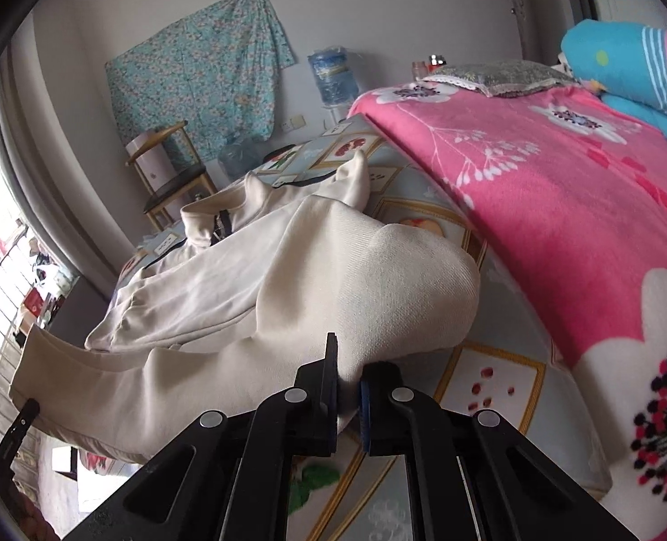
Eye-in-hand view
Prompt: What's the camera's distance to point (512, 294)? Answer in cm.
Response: 18.2

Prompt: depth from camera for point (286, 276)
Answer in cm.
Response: 18.2

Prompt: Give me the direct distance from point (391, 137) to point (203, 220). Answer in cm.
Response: 38.5

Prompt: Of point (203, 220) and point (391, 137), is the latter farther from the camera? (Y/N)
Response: Y

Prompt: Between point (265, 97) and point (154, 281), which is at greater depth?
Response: point (265, 97)

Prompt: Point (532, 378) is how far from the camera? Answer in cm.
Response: 13.3

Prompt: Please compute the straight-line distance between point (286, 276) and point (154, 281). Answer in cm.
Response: 30.7

